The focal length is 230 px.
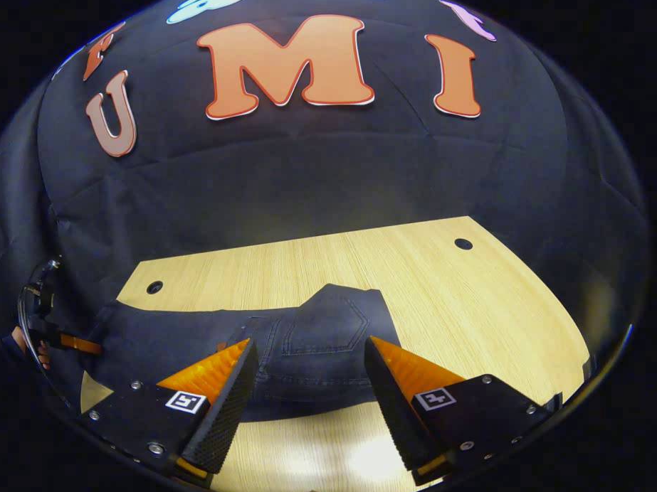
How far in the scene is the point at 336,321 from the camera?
0.314 m

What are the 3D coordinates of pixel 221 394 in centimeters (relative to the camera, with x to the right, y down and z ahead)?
(-4.7, 7.8, 7.6)

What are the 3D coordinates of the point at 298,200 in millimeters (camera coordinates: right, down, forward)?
(-71, -127, 544)

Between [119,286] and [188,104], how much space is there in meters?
0.728

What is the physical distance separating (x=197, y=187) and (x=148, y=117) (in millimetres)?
256

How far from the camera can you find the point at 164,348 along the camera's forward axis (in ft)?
1.027

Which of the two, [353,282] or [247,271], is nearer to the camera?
[353,282]

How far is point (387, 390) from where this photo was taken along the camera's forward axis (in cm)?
9.9

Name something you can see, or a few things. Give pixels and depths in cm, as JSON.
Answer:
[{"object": "back pocket", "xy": [321, 328], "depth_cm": 30.7}]

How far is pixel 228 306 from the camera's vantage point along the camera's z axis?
0.429 meters

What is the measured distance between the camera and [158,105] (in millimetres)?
310

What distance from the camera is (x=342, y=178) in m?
0.515

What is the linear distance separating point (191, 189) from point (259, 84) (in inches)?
12.98

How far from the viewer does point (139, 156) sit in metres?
0.388

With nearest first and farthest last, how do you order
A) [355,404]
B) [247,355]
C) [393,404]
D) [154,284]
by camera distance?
[393,404] < [247,355] < [355,404] < [154,284]

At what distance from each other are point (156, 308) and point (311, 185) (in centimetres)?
50.6

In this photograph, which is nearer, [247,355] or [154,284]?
[247,355]

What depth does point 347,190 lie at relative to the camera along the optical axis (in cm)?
54.2
